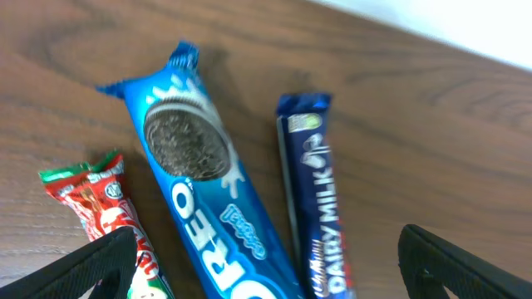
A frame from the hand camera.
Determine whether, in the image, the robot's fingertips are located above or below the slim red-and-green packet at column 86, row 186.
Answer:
Below.
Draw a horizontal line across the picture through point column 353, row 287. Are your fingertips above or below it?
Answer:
Above.
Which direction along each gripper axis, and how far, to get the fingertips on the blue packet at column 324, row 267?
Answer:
Right by 3.6 cm, down by 5.9 cm and forward by 4.4 cm.
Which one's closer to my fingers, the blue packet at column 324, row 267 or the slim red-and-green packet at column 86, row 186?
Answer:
The blue packet.
